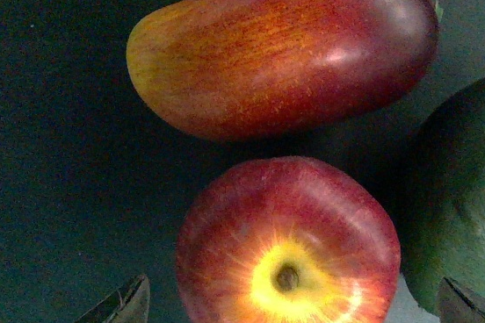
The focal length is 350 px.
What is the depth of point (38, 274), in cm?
17.5
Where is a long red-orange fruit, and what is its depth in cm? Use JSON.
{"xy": [280, 61], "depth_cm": 11.0}
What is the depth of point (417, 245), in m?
0.13
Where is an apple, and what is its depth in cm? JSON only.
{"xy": [288, 266], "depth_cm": 9.9}
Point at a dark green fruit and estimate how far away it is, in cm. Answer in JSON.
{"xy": [480, 189], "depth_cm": 11.1}
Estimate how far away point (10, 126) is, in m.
0.17
